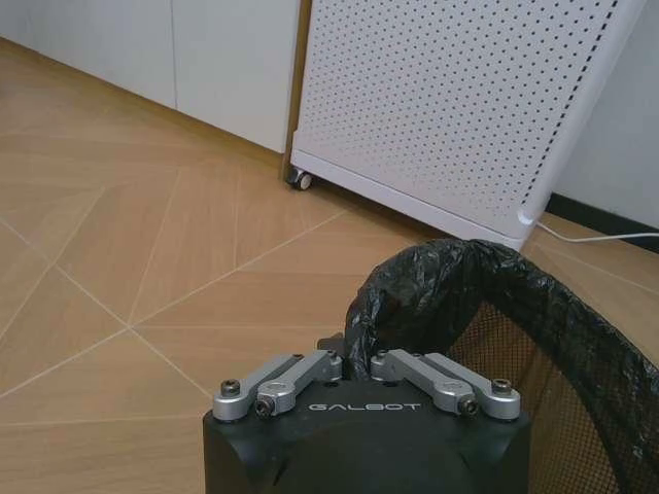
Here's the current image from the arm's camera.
> Is the point at 149,430 or the point at 171,145 the nearer one?
point at 149,430
> distance camera the point at 370,79
(in centimeters) Number only.
79.2
> what is distance of the point at 95,360 to the camera
(in centimeters) Number only.
49.8
> How far does the camera sit from the point at 153,322? (in centimeters) Number only.
56.7
> Say whether the point at 642,206 is located less than 47 cm from the camera that shot this. Write 1 for yes and 0 for no.
0
> Guess how far the point at 301,133 is from the lens. (in centimeters) Number only.
94.0
